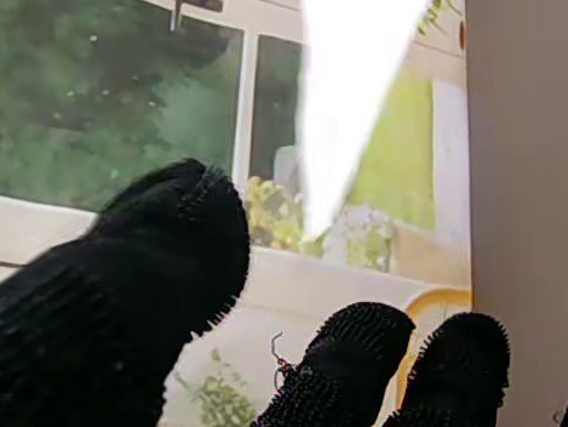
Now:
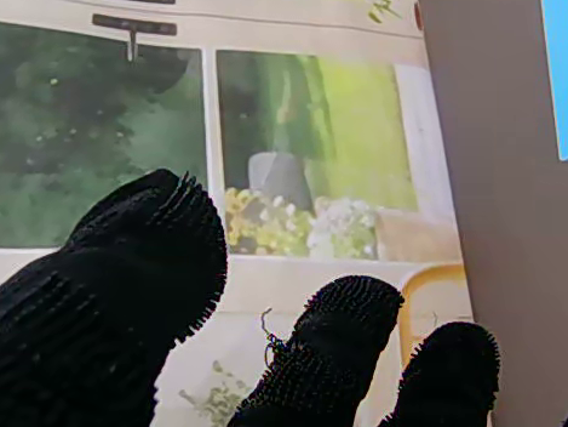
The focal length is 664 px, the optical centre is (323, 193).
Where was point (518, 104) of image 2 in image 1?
[560, 142]
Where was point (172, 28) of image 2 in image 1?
[218, 5]
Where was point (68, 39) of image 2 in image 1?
out of view
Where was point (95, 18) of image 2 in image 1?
out of view
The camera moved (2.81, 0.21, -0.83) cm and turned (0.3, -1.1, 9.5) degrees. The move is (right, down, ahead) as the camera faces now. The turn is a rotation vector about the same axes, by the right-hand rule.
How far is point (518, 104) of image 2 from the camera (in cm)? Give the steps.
Same point in image 1: (560, 142)
Lens distortion: small
With the camera's turn undone = (560, 142) rotated by (-0.3, 1.1, -9.5) degrees = (563, 105)
Disparity in x = 563 - 518 = 45 px
Pixels from centre = 563 - 323 = 240 px
Depth = (focal length * move right - pixels from centre * move ahead) / disparity = (664 * 2.81 - 240 * (-0.83)) / 45 = (1865.84 - (-199.2)) / 45 = 2065.04 / 45 = 45.9 cm
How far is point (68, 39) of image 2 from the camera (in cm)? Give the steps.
Same point in image 1: out of view, so can't triangulate
Depth ≈ 53.3 cm
